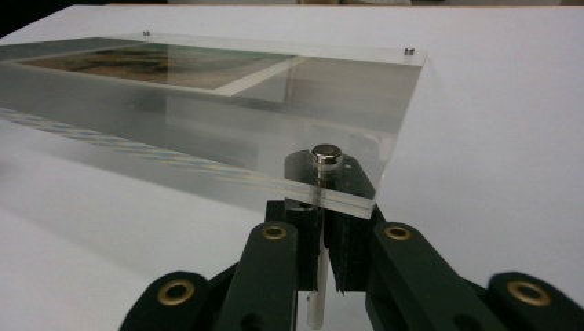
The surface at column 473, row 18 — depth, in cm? Its depth is about 29.9 cm.
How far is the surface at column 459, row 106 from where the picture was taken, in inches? Its depth is about 8.3 in.
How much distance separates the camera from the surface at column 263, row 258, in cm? Roughly 6.3 cm.
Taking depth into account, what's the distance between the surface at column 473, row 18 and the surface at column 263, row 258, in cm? approx 34.7 cm
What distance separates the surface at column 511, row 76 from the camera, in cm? Approximately 22.8 cm.
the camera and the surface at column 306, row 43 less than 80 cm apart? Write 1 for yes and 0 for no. 1
